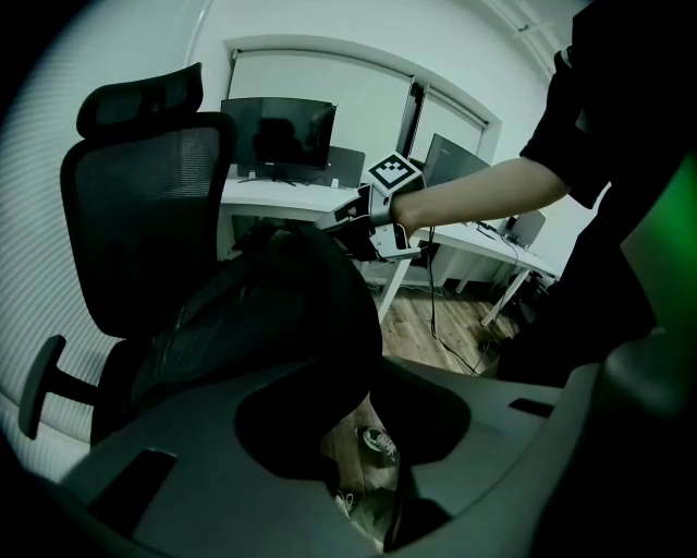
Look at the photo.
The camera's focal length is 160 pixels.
Query: depth of the spot at pixel (476, 350)
Give it in centimetres. Just the number.
Result: 113.5
Query: Range to the spot at pixel (402, 162), in centimetres? Just the number.
Result: 20.9
Query: whats closer to the camera the spot at pixel (473, 354) or the spot at pixel (445, 252)
Result: spot at pixel (473, 354)
